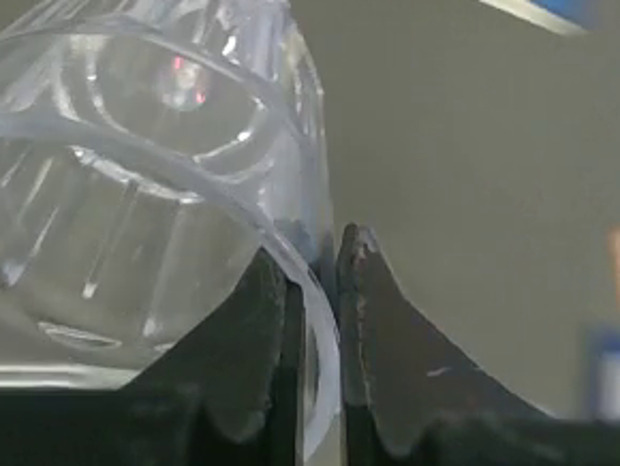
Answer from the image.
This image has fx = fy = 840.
Prompt: From the camera, how far is point (86, 298), in millimetres? Just the number.
Response: 178

Prompt: What's the spatial distance between point (392, 101) and point (584, 270), in millimetres? Just the number.
Response: 236

Prompt: Can you tell how far point (392, 101) is from the camera, in millimetres? Just the number.
Response: 573

